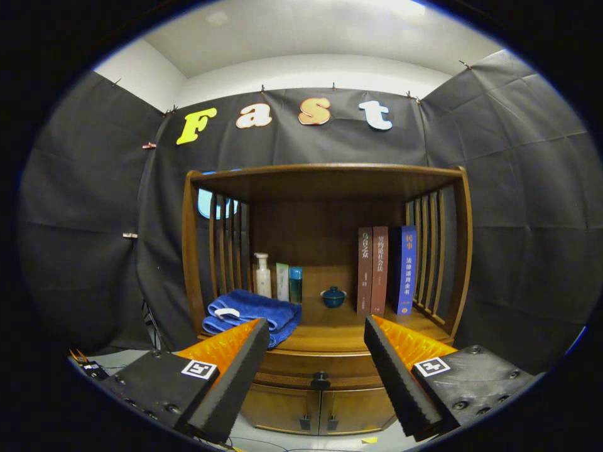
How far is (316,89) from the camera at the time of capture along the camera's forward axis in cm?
113.1

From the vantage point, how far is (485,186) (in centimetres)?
65.0

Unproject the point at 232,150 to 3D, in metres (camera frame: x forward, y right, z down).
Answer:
(1.113, -0.422, -0.522)

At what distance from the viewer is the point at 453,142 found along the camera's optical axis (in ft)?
2.774

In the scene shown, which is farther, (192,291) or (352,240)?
(352,240)

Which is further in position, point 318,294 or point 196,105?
point 196,105

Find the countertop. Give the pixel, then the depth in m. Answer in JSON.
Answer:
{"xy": [337, 326], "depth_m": 0.420}

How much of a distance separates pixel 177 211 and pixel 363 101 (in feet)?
4.691

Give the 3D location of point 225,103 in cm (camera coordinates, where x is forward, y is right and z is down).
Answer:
(115.4, -56.2, -100.9)

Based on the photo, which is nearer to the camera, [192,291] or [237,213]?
[192,291]

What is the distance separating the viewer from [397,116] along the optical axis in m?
1.063

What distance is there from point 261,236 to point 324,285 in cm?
28.8

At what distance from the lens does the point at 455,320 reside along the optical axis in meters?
0.278

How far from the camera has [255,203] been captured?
0.689 meters

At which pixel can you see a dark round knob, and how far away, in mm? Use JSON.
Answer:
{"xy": [320, 380], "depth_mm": 295}

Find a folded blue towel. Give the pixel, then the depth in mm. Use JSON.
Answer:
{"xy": [252, 312], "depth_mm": 387}

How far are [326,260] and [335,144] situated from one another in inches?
31.13

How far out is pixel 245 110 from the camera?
1142 millimetres

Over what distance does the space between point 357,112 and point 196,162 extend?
3.496 ft

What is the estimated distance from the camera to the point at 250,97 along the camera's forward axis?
1157 millimetres

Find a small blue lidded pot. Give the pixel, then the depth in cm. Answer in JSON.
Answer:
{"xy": [333, 296], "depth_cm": 53.4}

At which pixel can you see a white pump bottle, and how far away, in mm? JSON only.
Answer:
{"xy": [262, 276], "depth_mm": 573}
